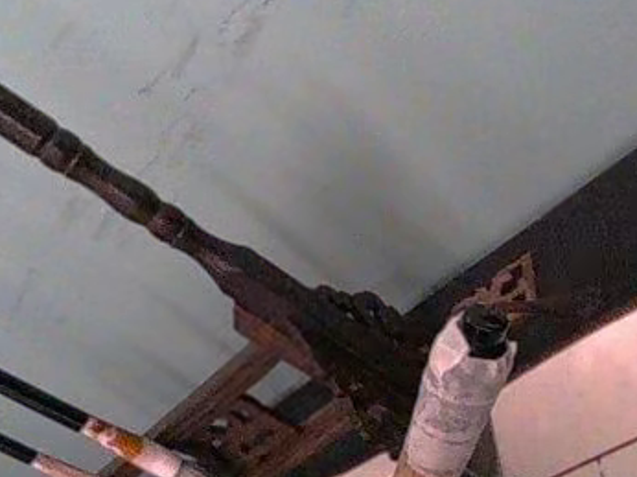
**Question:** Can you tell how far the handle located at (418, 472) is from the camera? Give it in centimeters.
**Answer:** 14.2 centimetres

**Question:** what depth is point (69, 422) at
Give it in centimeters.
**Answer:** 29.1 centimetres

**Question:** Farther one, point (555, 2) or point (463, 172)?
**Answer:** point (463, 172)

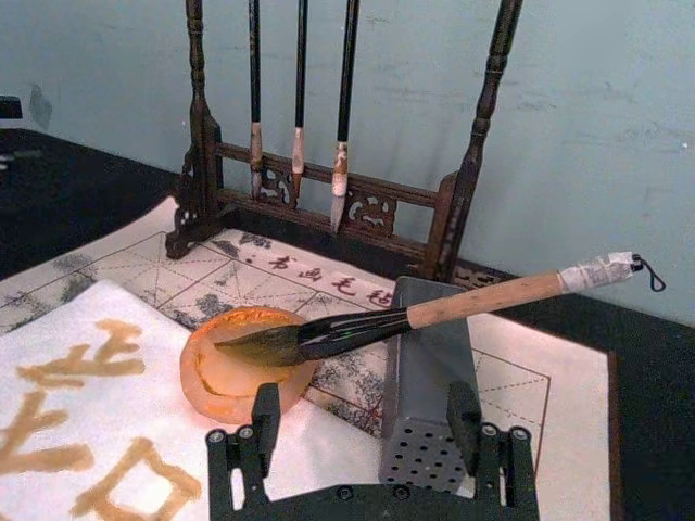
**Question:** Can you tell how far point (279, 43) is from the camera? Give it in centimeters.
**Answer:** 47.0 centimetres

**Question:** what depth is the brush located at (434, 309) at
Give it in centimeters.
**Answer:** 23.8 centimetres

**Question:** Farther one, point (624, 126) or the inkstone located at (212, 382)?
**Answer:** point (624, 126)

